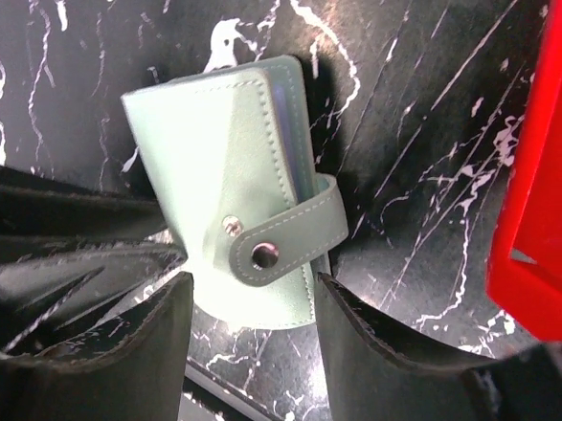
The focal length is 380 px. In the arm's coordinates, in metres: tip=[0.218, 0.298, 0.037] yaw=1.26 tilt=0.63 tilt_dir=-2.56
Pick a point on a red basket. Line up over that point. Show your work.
Red basket: at (525, 265)
Spot straight below the gripper: (284, 252)
Gap right in the picture ~ 0.080 m
Gap up in the picture ~ 0.037 m (as if seen from straight overhead; perspective puts the point's pixel below the landing spot)
Picture right, in the arm's axes = (cos(yaw), sin(yaw)) = (cos(1.26), sin(1.26)) = (0.306, 0.952)
Picture up, in the arm's axes = (-sin(yaw), cos(yaw)) = (-0.952, 0.306)
Move = gap right * picture right + gap up * picture up = 0.080 * (0.306, 0.952) + 0.037 * (-0.952, 0.306) = (-0.011, 0.087) m
Goal = tip + move = (0.218, 0.298) + (-0.011, 0.087) = (0.207, 0.385) m
Length of the move = sqrt((-0.011)**2 + 0.087**2) = 0.088 m
Already lined up (within 0.02 m)? 0.088 >= 0.02, so no
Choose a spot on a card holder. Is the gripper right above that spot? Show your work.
Card holder: at (222, 138)
Spot straight below the gripper: (284, 252)
Gap right in the picture ~ -0.014 m
Gap up in the picture ~ 0.055 m
Picture right, in the arm's axes = (cos(yaw), sin(yaw)) = (cos(1.26), sin(1.26)) = (0.306, 0.952)
Picture up, in the arm's axes = (-sin(yaw), cos(yaw)) = (-0.952, 0.306)
Move = gap right * picture right + gap up * picture up = -0.014 * (0.306, 0.952) + 0.055 * (-0.952, 0.306) = (-0.057, 0.004) m
Goal = tip + move = (0.218, 0.298) + (-0.057, 0.004) = (0.161, 0.302) m
Length of the move = sqrt((-0.057)**2 + 0.004**2) = 0.057 m
Lined up (within 0.02 m)? 0.057 >= 0.02, so no
